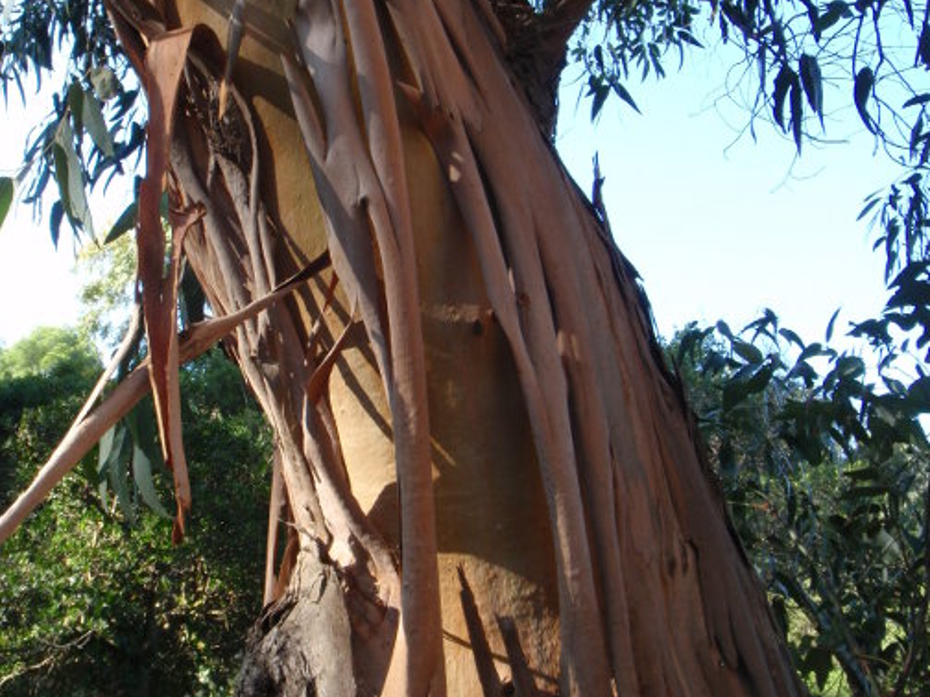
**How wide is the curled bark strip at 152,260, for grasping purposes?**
0.04 m

